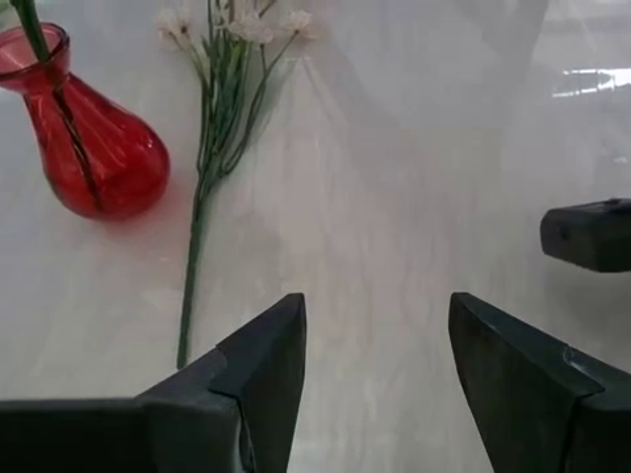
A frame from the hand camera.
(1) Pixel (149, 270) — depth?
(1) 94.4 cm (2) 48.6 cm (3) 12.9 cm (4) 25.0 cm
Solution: 4
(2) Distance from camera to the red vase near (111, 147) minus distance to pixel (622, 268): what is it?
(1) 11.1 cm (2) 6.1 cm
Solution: 2
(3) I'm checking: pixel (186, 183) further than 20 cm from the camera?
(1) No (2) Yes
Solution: 2
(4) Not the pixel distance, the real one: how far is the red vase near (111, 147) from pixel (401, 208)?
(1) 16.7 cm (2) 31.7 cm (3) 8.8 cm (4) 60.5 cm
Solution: 1
